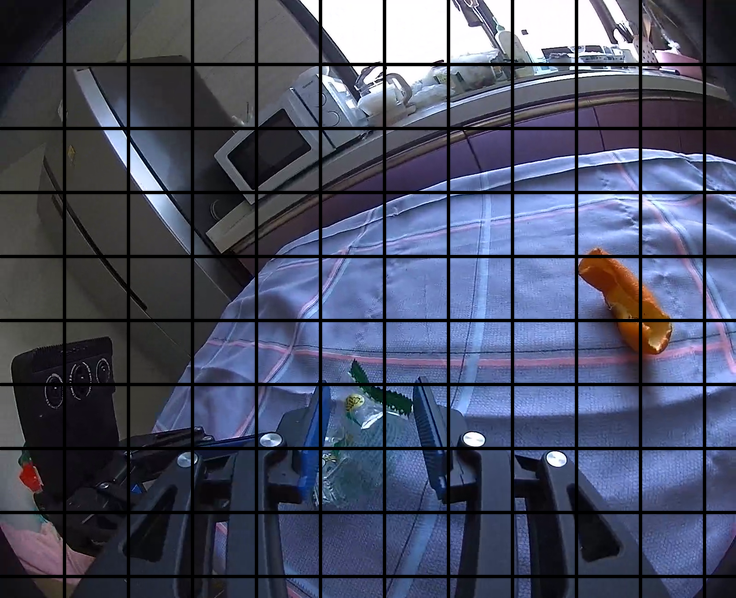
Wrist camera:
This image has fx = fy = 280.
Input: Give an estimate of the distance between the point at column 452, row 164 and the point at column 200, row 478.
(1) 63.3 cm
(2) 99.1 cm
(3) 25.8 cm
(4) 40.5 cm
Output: 1
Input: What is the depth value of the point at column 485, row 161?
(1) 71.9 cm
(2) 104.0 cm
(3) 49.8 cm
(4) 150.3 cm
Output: 3
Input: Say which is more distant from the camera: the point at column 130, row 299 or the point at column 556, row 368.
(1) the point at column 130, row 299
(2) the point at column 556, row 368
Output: 1
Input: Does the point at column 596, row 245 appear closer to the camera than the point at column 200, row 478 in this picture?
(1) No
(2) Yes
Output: 1
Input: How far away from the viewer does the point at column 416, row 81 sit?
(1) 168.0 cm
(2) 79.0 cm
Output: 2
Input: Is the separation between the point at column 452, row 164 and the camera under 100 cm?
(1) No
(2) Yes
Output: 2
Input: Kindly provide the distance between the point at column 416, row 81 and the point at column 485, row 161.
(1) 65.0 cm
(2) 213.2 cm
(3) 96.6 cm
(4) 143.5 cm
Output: 1
